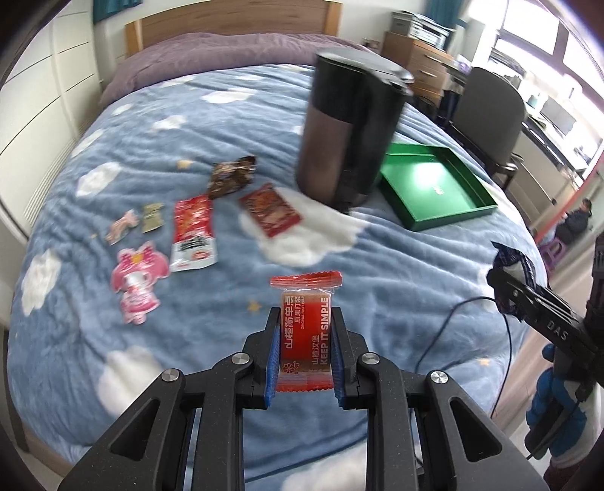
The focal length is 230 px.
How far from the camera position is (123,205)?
330 mm

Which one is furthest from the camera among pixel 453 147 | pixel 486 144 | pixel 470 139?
pixel 470 139

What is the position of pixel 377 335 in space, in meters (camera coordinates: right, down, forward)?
(0.094, 0.102, 0.270)

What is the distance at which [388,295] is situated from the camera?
29.4cm

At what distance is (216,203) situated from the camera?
0.349 meters

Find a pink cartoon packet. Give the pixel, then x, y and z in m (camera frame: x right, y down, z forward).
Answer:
(138,281), at (-0.236, 0.039, 0.270)

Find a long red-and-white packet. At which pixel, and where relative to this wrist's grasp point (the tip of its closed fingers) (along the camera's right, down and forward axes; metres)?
(193, 234), offset (-0.161, -0.065, 0.185)

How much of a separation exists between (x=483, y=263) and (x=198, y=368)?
49.6 centimetres

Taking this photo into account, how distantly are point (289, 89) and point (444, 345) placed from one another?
2.708ft

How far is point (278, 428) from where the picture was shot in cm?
20.7

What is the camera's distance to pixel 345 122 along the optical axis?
24.5cm

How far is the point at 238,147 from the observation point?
43.2cm

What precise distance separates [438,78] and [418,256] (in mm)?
2004

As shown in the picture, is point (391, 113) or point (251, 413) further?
point (251, 413)

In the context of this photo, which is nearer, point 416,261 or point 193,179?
point 416,261

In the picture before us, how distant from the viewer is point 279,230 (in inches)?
13.14

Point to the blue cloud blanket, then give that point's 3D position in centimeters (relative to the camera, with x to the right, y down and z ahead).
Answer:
(377, 264), at (10.6, 1.4, 31.9)

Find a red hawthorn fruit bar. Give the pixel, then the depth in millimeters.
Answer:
(305, 332), 104 millimeters

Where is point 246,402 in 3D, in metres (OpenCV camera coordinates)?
(-0.018, 0.047, 0.062)

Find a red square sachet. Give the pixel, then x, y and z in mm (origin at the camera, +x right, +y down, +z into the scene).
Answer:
[271, 209], at (-48, -69, 341)

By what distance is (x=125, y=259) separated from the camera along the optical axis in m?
0.282

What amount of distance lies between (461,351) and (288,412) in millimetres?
256

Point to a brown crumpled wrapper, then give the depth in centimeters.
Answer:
(231,176), 33.9 centimeters
